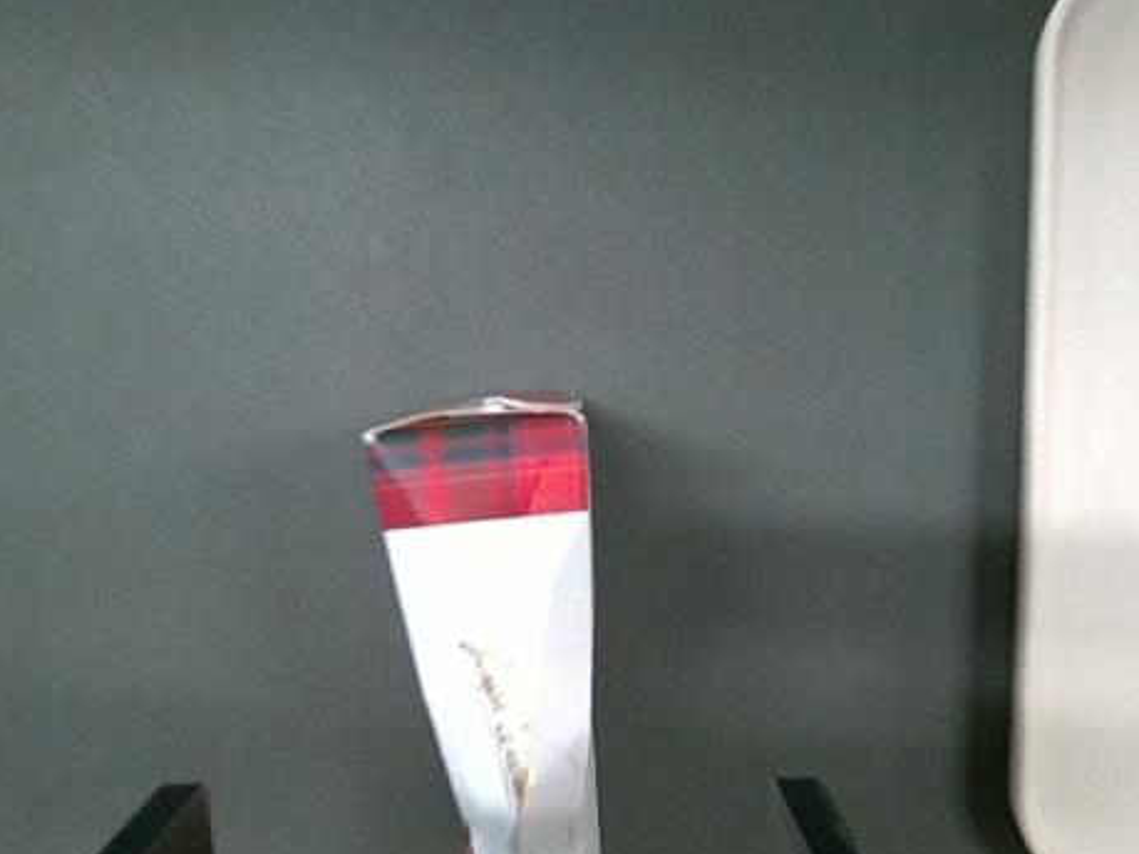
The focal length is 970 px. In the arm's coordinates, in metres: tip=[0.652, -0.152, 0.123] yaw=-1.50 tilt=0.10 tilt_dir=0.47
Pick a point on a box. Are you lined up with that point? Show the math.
Box: pixel (495, 619)
Where the gripper would land: (489, 772)
Offset right in the picture ≈ 0.002 m
Offset up in the picture ≈ 0.028 m
Picture right, in the arm's axes = (cos(yaw), sin(yaw)) = (cos(-1.50), sin(-1.50)) = (0.071, -0.997)
Picture up, in the arm's axes = (-sin(yaw), cos(yaw)) = (0.997, 0.071)
Move = offset right · picture right + offset up · picture up = 0.002 · (0.071, -0.997) + 0.028 · (0.997, 0.071) = (0.028, 0.000) m
Goal = tip + move = (0.652, -0.152) + (0.028, 0.000) = (0.680, -0.152) m
Length of the move = √(0.028² + 0.000²) = 0.028 m
Lined up (within 0.02 m)? 0.028 ≥ 0.02, so no
